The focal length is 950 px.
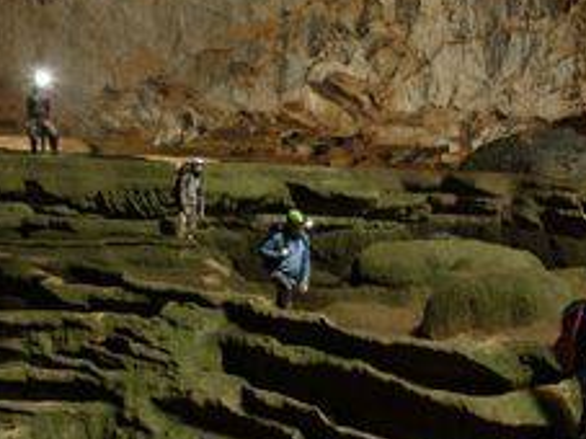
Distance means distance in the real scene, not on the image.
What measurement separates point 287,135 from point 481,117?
507 cm

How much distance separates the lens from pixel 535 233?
15.2m

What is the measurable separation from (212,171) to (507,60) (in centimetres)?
1256

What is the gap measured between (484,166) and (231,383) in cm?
1040

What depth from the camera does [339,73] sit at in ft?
77.4

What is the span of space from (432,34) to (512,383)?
16858 mm

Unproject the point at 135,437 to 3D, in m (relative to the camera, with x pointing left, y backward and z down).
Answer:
(1.61, -10.08, 2.28)

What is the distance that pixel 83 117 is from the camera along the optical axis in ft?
73.0

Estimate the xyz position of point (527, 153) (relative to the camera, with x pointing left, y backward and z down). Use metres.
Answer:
(-4.88, -19.18, -1.36)

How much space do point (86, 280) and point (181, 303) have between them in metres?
1.31

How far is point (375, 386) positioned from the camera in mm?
8647

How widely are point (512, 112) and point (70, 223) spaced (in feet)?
47.1

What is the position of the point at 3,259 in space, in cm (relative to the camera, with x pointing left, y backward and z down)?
(322, -1125, 47)

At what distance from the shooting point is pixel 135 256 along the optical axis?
12.1m

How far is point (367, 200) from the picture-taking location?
48.1ft

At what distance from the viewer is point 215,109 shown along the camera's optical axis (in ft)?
75.7

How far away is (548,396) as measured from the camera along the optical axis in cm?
782

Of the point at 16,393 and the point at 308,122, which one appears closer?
the point at 16,393

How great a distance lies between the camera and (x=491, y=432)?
7.67 metres
